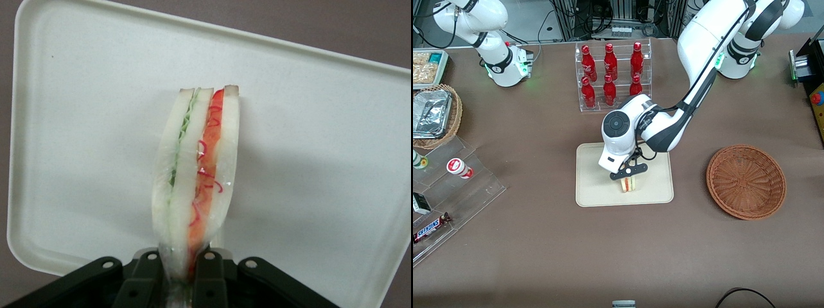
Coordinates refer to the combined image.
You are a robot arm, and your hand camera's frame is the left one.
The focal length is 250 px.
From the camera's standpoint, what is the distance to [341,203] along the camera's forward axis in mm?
230

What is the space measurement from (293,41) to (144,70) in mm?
128

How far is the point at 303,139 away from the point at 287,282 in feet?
0.49

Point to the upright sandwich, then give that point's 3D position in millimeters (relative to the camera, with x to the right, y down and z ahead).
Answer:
(196, 186), at (-7, 17, 147)

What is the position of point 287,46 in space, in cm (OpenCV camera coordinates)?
(6.6, -9.1, 20.3)

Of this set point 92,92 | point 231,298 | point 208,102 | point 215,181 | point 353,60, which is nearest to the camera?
point 231,298

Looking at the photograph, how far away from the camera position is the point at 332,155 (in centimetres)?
22.2

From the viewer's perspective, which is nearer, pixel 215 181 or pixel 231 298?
pixel 231 298

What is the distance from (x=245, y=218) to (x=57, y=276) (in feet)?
0.70

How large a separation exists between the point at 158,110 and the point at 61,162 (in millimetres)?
110

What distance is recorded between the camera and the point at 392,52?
20.1 centimetres

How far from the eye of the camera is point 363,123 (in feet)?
0.70

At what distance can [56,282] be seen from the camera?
0.318ft

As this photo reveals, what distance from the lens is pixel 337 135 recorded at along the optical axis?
0.22 metres

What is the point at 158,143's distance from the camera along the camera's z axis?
0.756 ft

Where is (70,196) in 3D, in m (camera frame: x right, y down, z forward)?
(-0.137, 0.039, 0.249)

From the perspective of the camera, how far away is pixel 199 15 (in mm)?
206

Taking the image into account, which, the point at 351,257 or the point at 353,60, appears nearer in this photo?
the point at 353,60
